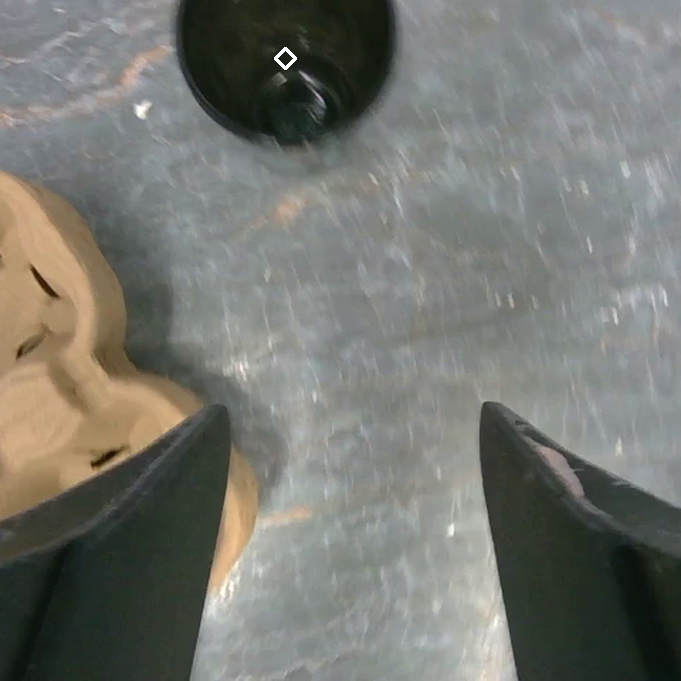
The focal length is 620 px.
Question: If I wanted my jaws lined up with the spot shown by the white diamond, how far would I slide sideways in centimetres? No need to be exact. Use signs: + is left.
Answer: +3

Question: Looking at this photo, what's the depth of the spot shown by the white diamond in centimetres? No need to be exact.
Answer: 30

